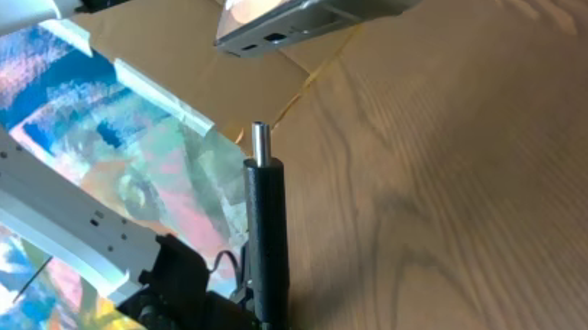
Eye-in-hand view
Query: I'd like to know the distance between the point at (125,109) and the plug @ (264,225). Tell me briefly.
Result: That's roughly 97 centimeters.
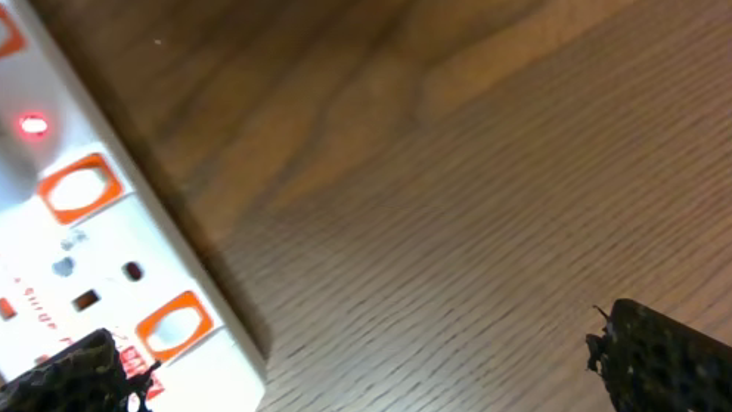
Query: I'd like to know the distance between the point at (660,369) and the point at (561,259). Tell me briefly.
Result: That's roughly 13 centimeters.
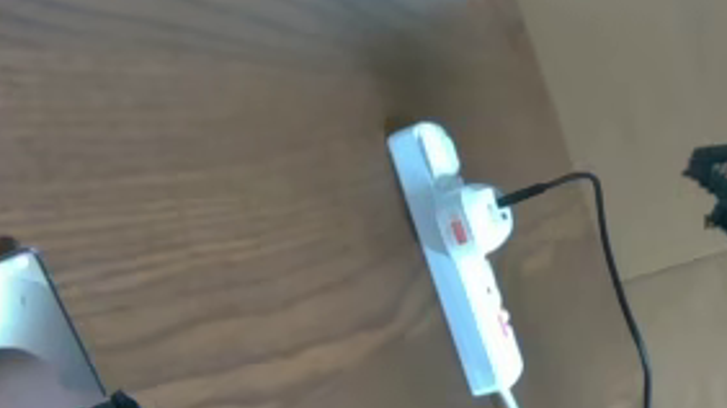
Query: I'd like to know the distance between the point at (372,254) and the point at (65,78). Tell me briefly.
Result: That's roughly 23 centimeters.
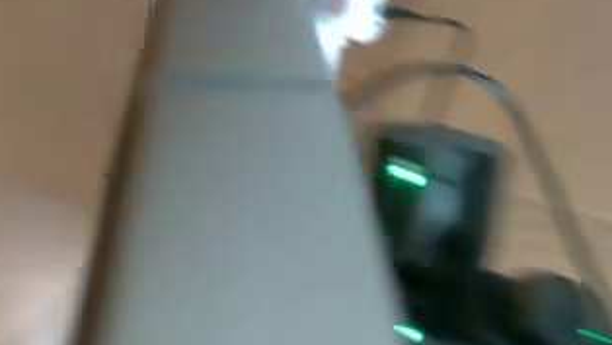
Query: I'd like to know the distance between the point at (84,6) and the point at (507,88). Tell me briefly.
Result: That's roughly 77 centimeters.
